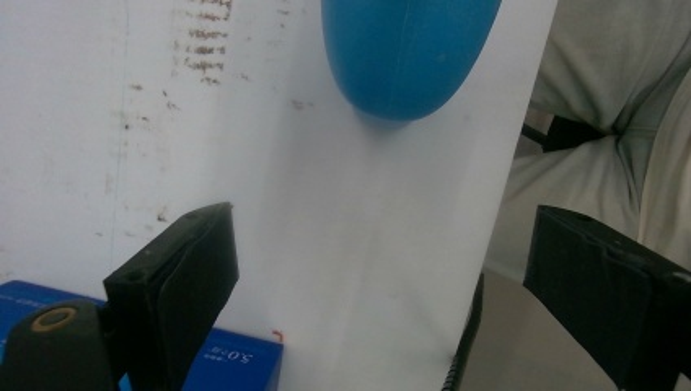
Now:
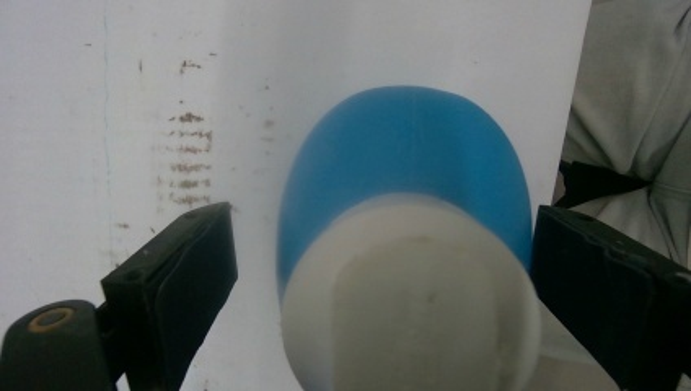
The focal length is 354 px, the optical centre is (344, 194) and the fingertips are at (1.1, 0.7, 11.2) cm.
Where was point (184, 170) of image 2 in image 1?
[202, 36]
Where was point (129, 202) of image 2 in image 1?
[145, 64]
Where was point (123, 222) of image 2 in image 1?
[136, 83]
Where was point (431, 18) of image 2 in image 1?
out of view
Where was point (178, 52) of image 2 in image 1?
out of view
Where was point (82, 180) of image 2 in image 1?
[100, 39]
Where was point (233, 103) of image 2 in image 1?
out of view
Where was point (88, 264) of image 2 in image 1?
[98, 123]
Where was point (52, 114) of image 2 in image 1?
out of view
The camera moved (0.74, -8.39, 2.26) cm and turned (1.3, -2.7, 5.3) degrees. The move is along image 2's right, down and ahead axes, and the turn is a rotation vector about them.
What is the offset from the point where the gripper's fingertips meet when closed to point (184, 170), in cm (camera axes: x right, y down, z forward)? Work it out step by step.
In image 1: (202, 36)
Lens distortion: small
Corrected for the turn = (202, 36) rotated by (-1.3, 2.7, -5.3) degrees = (209, 61)
Parallax in y = 61 - 170 = -109 px
Pixels from centre = 61 - 194 = -133 px
Depth = (focal length × move down - pixels from centre × move ahead) / parallax = (354 × (-8.39) - (-133) × 2.26) / (-109) = (-2970.06 - (-300.58)) / (-109) = -2669.48 / (-109) = 24.5 cm
Right of the camera = (x - centre x) × depth / focal length = (184 - 344) × 24.5 / 354 = -11.1 cm
Down from the camera = (y - centre y) × depth / focal length = (170 - 194) × 24.5 / 354 = -1.7 cm
Offset = (right, down, depth) - fingertips = (-11.1, -1.7, 24.5) - (1.1, 0.7, 11.2) = (-12.2, -2.4, 13.3) cm
Would closing now pinch that exact spot? no
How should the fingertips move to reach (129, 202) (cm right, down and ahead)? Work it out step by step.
In image 1: (145, 64)
Lens distortion: small
Corrected for the turn = (145, 64) rotated by (-1.3, 2.7, -5.3) degrees = (157, 94)
Parallax in y = 94 - 202 = -108 px
Pixels from centre = 94 - 194 = -100 px
Depth = (focal length × move down - pixels from centre × move ahead) / parallax = (354 × (-8.39) - (-100) × 2.26) / (-108) = (-2970.06 - (-226)) / (-108) = -2744.06 / (-108) = 25.4 cm
Right of the camera = (x - centre x) × depth / focal length = (129 - 344) × 25.4 / 354 = -15.4 cm
Down from the camera = (y - centre y) × depth / focal length = (202 - 194) × 25.4 / 354 = 0.6 cm
Offset = (right, down, depth) - fingertips = (-15.4, 0.6, 25.4) - (1.1, 0.7, 11.2) = (-16.5, -0.1, 14.2) cm
Would closing now pinch that exact spot? no
